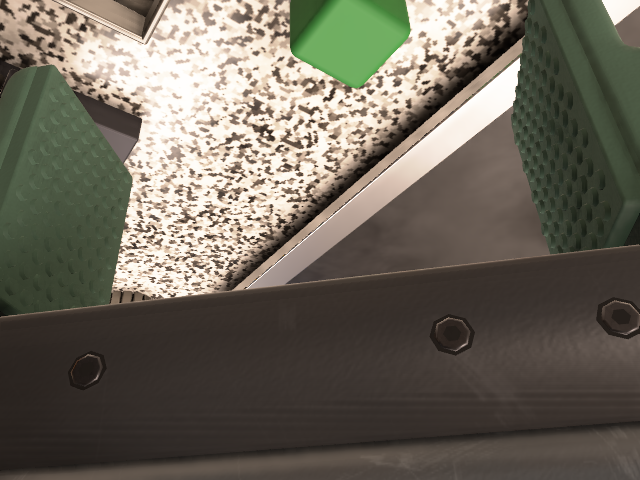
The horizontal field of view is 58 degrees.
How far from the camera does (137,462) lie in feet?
0.204

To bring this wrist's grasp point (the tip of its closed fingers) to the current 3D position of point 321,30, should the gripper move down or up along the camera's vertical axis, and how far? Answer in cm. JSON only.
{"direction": "up", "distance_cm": 7.6}

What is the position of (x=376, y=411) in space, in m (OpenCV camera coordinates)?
(0.006, 0.018, 0.060)

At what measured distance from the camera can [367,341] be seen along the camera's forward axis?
0.212 ft

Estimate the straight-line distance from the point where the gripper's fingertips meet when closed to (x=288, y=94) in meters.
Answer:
0.278

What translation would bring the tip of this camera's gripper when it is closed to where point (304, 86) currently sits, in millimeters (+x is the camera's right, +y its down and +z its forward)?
(-6, -73, 264)

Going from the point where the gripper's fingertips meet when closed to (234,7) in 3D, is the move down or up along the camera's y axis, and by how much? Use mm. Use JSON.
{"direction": "up", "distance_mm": 106}

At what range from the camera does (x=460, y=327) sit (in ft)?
0.208

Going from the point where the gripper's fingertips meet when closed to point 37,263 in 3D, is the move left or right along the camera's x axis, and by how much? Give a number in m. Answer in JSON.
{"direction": "left", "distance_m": 0.047}

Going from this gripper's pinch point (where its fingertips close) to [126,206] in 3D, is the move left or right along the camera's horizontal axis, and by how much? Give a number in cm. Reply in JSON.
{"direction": "left", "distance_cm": 4.4}

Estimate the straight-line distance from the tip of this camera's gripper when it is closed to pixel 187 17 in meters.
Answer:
0.251

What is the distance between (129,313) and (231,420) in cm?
2.0

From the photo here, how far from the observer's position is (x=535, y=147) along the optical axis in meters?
0.115

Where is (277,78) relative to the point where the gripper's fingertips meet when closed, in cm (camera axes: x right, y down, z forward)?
(-2.4, -7.6, 25.7)

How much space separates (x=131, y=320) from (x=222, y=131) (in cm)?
36.7

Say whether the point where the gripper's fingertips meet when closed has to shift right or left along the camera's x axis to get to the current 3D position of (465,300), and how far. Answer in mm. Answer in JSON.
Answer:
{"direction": "right", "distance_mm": 21}

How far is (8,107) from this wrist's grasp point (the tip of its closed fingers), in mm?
59

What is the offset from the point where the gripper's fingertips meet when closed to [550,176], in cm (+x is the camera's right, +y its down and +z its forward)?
(4.9, 2.0, -1.8)

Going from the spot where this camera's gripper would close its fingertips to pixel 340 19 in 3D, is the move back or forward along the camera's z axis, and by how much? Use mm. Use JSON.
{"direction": "forward", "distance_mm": 164}

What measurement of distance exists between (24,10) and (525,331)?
367 millimetres
